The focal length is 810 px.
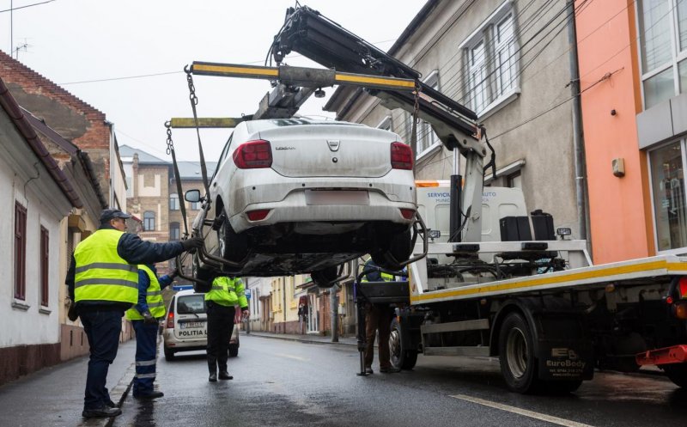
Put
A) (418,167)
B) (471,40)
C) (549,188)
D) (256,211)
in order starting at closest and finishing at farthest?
(256,211), (549,188), (471,40), (418,167)

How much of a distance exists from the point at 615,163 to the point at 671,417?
27.8 feet

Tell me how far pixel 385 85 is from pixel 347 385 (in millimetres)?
3738

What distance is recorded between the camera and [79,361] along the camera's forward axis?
17859 mm

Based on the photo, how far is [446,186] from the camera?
12.8 meters

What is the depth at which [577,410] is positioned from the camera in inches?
274

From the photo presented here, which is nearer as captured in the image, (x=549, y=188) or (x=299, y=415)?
(x=299, y=415)

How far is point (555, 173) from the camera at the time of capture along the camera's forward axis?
16.5 m

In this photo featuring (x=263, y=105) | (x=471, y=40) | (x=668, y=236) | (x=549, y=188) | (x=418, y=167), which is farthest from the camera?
(x=418, y=167)

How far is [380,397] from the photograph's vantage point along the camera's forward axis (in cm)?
859

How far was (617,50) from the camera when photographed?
14391mm

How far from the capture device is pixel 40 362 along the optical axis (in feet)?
47.7

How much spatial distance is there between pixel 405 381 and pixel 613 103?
23.5 ft

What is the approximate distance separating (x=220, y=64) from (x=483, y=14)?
12682mm

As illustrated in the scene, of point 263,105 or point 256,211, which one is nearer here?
point 256,211

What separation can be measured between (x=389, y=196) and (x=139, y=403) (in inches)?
155

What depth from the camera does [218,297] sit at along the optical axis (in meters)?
11.5

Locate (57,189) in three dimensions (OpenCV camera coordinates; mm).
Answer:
(-5736, -483, 16344)

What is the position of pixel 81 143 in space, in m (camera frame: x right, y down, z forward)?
(-11.07, -2.97, 34.34)

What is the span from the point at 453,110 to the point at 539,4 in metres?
5.75

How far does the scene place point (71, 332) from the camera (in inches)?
765

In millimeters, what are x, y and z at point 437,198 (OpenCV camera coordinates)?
(1462, -240, 12648)

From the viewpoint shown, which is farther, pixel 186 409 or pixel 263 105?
pixel 263 105
